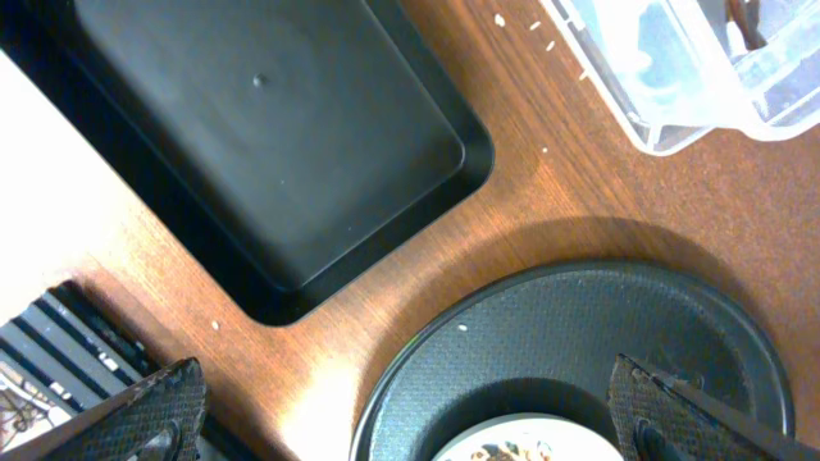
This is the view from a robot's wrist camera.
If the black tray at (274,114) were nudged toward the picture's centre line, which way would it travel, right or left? Right.
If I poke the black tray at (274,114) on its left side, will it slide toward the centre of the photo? Yes.
